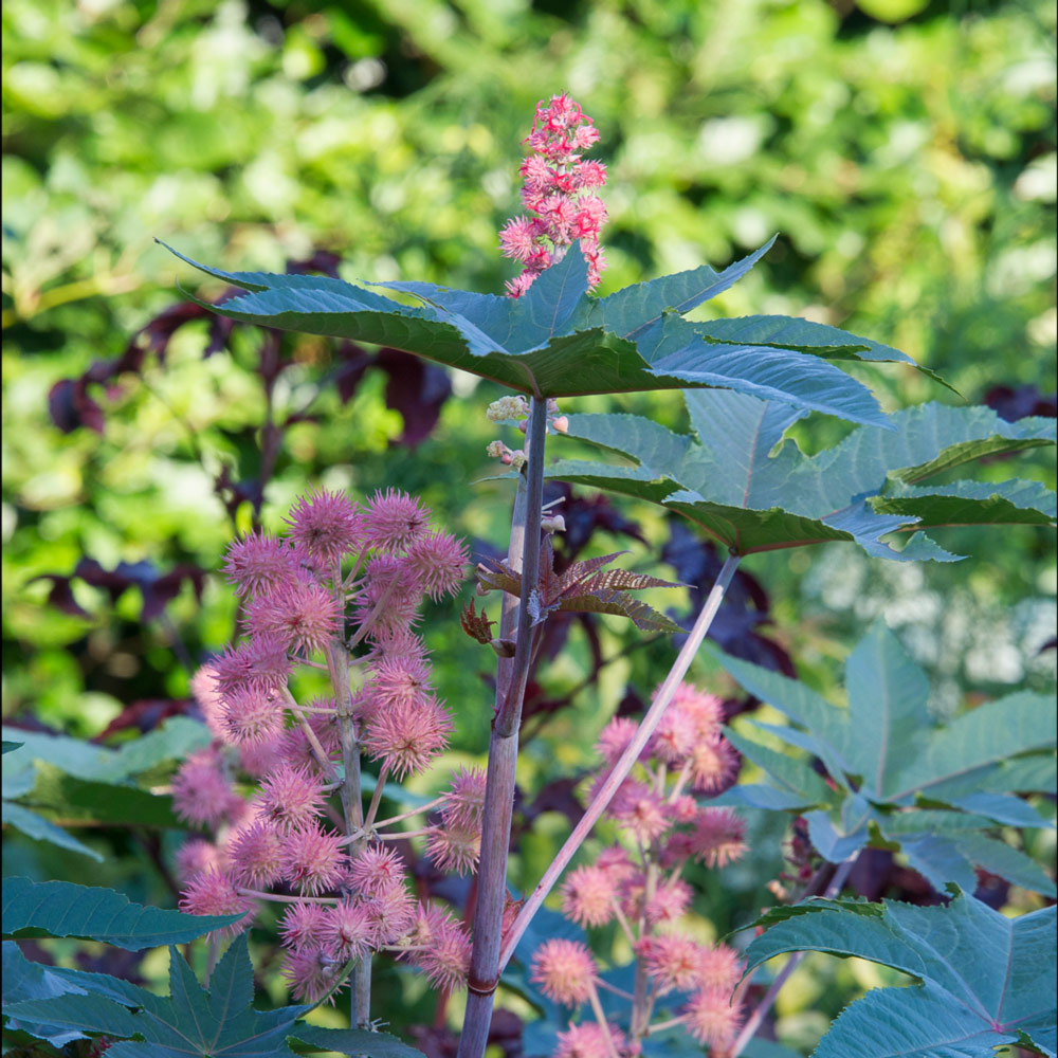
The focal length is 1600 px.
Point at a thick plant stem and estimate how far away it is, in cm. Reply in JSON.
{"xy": [623, 761], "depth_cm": 71.4}
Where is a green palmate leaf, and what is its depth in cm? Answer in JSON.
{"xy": [558, 333], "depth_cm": 63.3}
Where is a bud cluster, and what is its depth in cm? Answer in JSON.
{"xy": [312, 736], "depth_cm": 68.5}
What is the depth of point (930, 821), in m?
0.904
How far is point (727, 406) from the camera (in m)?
0.838
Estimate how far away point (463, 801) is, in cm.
70.0
